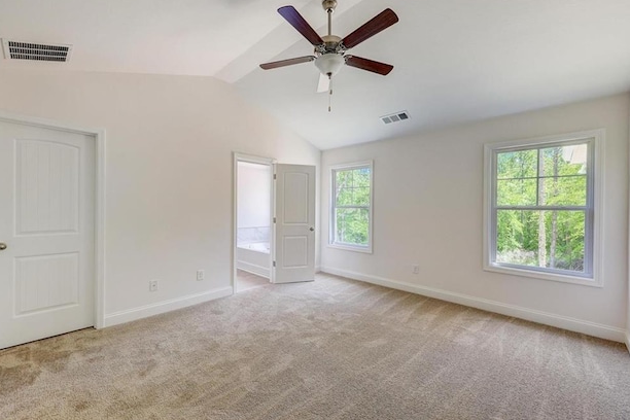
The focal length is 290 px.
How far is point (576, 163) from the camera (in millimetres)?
3216

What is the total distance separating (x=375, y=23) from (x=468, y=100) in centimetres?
209

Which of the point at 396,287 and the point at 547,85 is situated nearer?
the point at 547,85

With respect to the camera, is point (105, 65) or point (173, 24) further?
point (105, 65)

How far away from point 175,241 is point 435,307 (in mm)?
3401

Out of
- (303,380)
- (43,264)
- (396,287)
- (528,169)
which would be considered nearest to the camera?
(303,380)

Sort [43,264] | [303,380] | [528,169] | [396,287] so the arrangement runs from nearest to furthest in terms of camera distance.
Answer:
[303,380] → [43,264] → [528,169] → [396,287]

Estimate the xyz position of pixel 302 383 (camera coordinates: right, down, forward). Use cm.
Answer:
(-10, 127, 214)

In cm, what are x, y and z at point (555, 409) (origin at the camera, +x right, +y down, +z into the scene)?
(155, 129, 191)

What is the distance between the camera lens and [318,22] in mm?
2744

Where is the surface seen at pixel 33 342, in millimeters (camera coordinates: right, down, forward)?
(-2597, 1220, 2671)

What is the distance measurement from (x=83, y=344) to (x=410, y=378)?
9.43ft

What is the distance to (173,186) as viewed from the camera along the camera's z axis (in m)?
3.55

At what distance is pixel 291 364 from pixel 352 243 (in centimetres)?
314

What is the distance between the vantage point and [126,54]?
274 centimetres

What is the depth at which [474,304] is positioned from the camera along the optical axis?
150 inches

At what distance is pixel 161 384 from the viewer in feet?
6.88

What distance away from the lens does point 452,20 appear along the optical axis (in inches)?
97.8

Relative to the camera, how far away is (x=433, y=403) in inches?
76.9

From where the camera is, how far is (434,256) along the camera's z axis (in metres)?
4.22

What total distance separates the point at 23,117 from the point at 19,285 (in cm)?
150

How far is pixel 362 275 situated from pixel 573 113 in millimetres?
3442

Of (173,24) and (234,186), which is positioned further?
(234,186)
